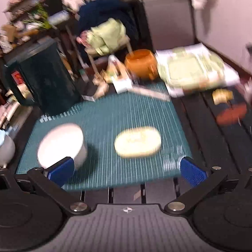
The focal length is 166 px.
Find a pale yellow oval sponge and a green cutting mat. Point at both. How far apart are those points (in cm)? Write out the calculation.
Pale yellow oval sponge: at (138, 141), depth: about 34.0 cm
Green cutting mat: at (128, 108), depth: about 45.1 cm
Offset in the image plane: about 7.7 cm
Depth offset = 45.1 - 34.0 = 11.1 cm
Straight-line distance = sqrt(offset in the image plane^2 + depth offset^2) = sqrt(7.7^2 + 11.1^2) = 13.5 cm
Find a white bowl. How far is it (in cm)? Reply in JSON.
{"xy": [61, 144], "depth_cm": 33.3}
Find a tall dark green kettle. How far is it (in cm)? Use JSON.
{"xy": [43, 79], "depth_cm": 44.1}
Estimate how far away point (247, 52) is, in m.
0.996
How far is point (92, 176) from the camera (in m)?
0.323
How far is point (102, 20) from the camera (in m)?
1.143
